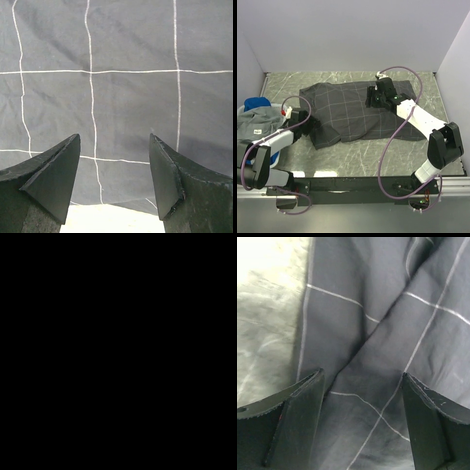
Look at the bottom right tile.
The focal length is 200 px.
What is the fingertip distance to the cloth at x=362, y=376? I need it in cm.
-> 0.3 cm
